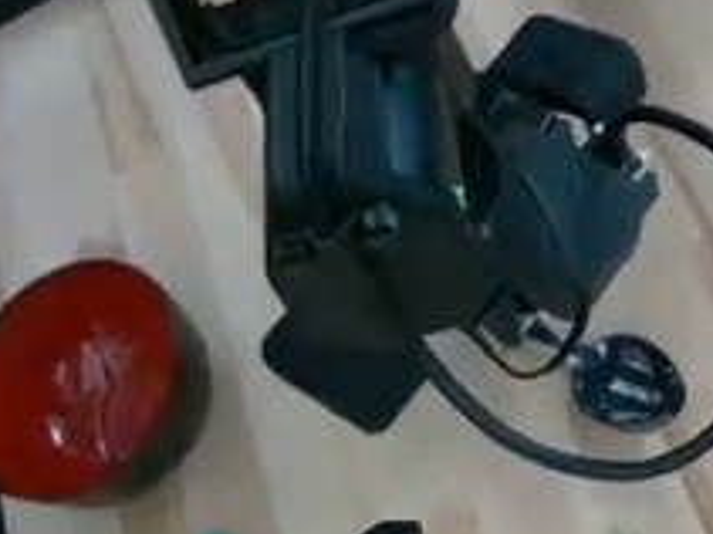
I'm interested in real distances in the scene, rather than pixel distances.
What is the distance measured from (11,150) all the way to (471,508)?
0.372 m

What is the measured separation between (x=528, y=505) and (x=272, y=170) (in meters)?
0.231

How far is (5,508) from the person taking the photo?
58.3 cm

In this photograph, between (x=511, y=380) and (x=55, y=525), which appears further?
(x=55, y=525)

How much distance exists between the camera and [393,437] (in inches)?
19.98

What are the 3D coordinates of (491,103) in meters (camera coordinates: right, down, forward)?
(0.047, -0.055, 0.382)

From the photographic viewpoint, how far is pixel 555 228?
36.8cm

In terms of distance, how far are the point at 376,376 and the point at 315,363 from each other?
0.086ft

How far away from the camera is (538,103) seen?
0.411 meters

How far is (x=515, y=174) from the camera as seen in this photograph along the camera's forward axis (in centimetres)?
36.9

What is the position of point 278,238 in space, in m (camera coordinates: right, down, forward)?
(-0.019, -0.007, 0.300)

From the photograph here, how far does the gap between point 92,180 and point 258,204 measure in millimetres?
111

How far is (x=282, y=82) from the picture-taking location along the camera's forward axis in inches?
12.26

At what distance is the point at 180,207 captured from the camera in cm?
62.3

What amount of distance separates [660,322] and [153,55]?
353 millimetres

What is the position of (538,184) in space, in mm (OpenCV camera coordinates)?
(62, -28, 374)

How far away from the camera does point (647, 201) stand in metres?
0.384

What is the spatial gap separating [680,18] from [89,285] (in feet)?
1.019

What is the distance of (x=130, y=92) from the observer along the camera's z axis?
678mm
